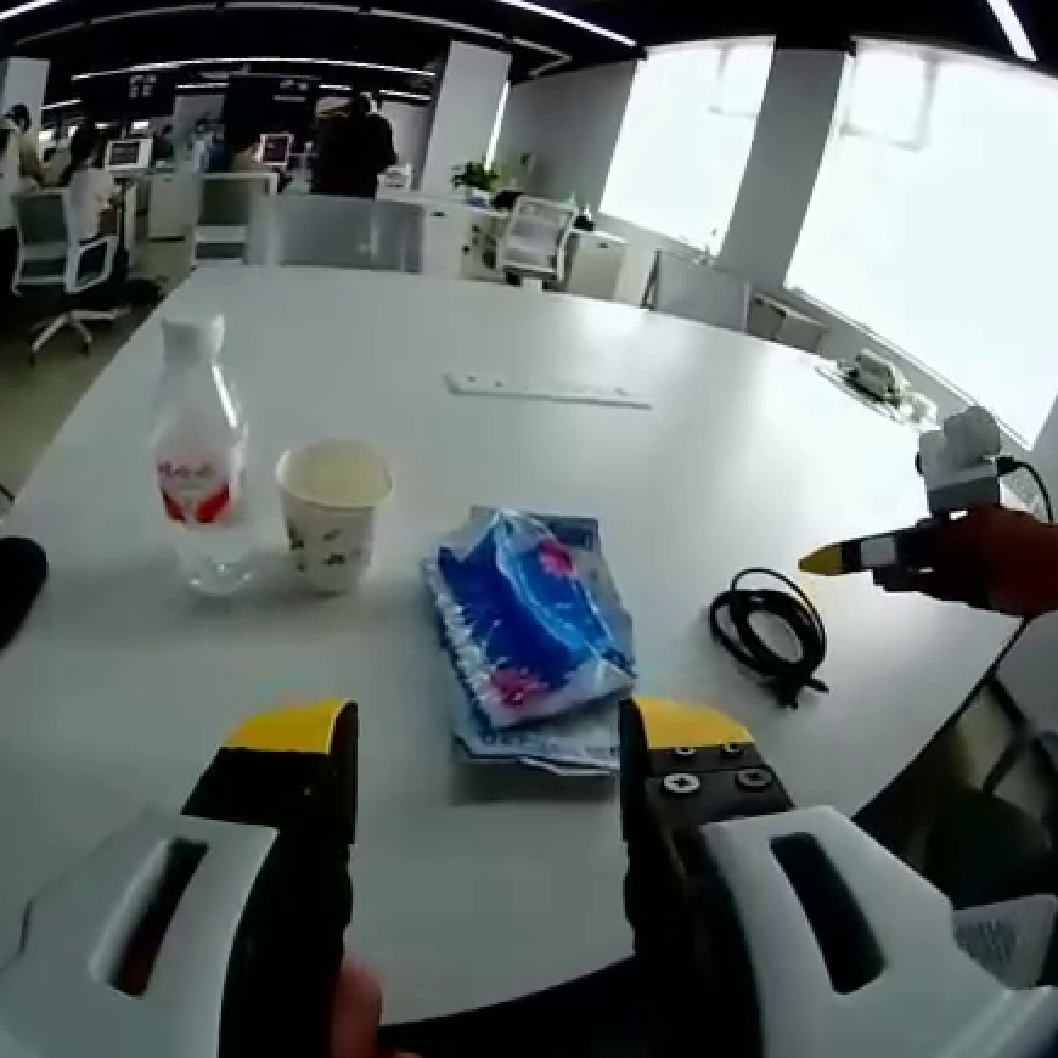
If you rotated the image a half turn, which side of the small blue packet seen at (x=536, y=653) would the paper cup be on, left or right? Right.
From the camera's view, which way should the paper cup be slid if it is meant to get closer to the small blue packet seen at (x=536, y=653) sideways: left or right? Right.
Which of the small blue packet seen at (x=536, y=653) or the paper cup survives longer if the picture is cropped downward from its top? The small blue packet.
